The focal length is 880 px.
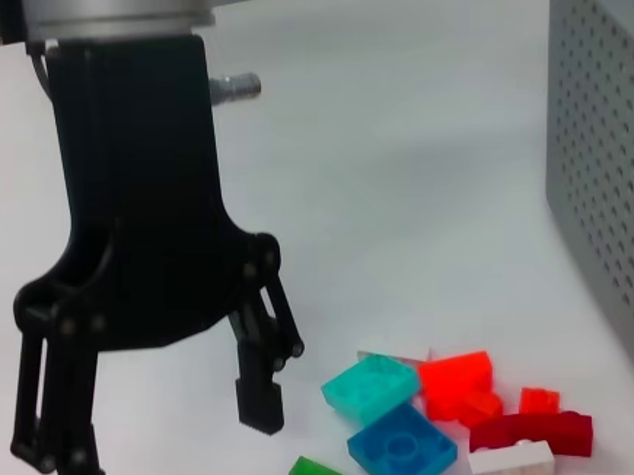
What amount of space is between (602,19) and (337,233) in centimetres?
19.4

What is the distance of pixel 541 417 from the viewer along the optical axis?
36.1cm

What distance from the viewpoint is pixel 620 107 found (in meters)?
0.335

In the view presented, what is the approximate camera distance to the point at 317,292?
0.449 meters

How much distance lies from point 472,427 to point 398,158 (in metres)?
0.208

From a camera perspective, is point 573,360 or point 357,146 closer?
point 573,360

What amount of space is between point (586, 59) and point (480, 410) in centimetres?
15.1

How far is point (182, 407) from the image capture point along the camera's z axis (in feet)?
1.325

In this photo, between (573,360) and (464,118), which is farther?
(464,118)

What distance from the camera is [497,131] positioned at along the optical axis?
0.536m

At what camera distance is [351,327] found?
0.428m

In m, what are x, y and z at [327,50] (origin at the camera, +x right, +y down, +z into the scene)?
(0.007, -0.137, 0.639)

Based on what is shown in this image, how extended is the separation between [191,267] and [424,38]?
16.01 inches

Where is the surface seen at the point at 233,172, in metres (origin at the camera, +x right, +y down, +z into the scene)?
(-0.051, -0.040, 0.538)

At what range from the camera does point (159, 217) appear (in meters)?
0.268

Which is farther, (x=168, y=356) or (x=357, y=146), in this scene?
(x=357, y=146)

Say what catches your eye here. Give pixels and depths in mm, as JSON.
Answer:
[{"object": "blocks", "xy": [430, 432], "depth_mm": 365}]

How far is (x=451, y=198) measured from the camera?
1.617 feet
